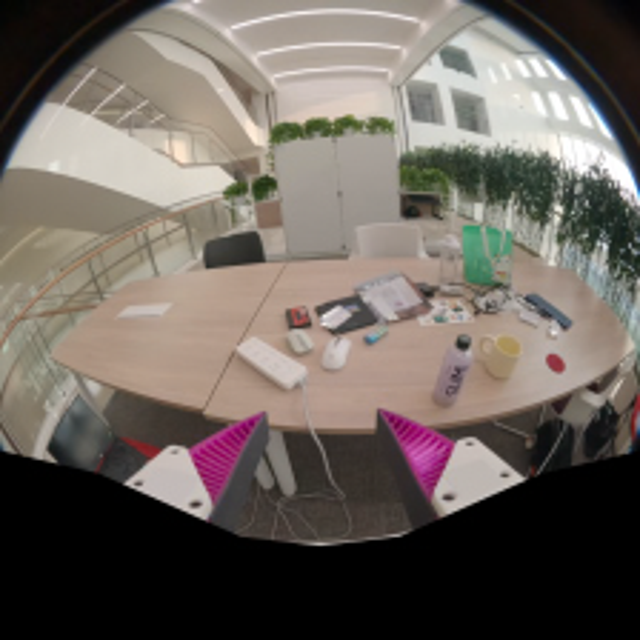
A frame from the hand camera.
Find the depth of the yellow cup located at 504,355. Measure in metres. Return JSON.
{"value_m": 0.494}
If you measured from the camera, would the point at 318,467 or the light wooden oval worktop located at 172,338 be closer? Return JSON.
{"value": "light wooden oval worktop located at 172,338"}
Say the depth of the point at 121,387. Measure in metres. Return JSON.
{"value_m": 0.606}
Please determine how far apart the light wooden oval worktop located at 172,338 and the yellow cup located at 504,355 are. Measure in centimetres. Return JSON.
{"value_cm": 108.1}
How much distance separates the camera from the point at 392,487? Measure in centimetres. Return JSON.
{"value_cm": 118.1}
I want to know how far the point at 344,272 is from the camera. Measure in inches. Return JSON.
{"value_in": 46.9}
